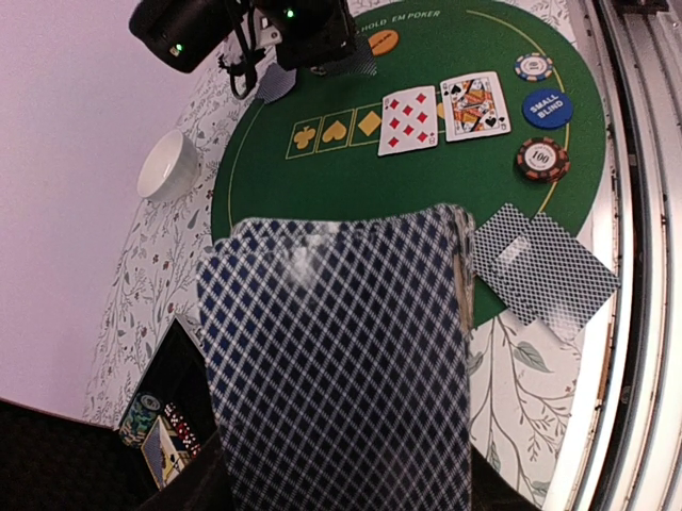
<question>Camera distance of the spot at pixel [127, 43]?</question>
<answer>54.4 centimeters</answer>
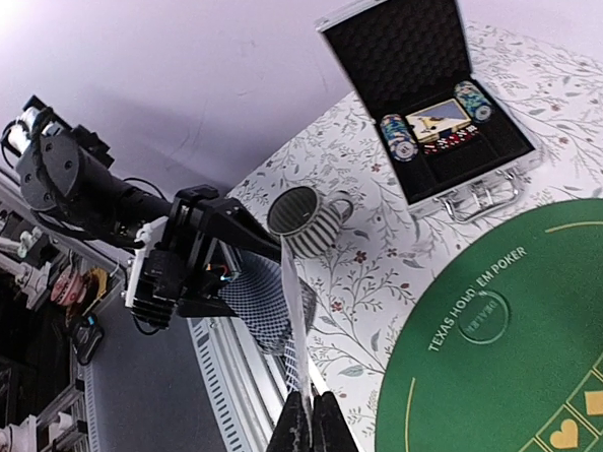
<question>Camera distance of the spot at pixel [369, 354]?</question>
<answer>39.1 centimeters</answer>
